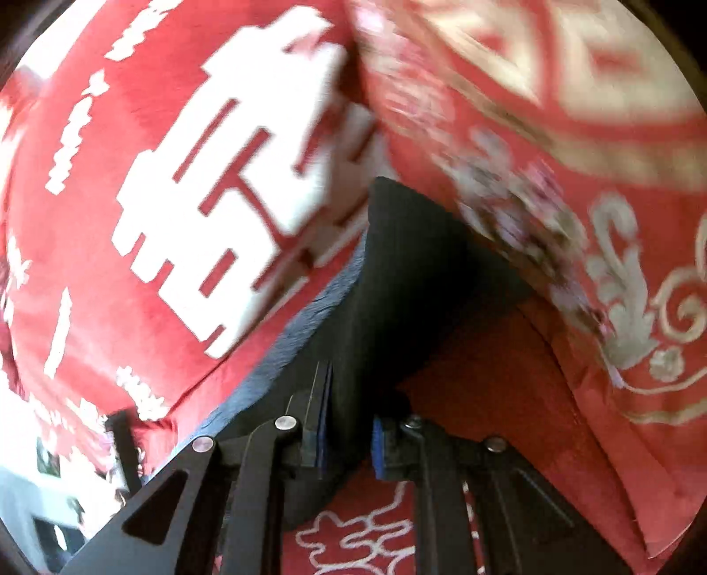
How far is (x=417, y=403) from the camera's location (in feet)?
0.54

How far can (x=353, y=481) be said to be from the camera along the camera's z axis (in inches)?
6.56

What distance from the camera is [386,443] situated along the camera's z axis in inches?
2.74

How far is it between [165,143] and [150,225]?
9.5cm

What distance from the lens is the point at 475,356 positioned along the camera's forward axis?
157mm

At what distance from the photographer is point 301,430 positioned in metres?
0.07

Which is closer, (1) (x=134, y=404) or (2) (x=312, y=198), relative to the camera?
(2) (x=312, y=198)

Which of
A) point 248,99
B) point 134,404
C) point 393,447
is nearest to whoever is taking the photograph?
point 393,447

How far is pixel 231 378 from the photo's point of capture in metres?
0.33

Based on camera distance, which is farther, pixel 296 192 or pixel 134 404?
pixel 134 404

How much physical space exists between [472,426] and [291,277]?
244mm

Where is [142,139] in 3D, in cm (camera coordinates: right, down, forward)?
(-23.0, -18.3, 19.7)

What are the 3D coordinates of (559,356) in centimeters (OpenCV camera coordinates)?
(12.0, 3.0, 11.7)

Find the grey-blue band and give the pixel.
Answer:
[309,319]

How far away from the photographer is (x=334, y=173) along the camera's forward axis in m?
0.24

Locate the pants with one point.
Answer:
[424, 266]

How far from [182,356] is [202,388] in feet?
0.26

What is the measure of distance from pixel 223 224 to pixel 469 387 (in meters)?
0.26

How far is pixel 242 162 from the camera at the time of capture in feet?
0.73
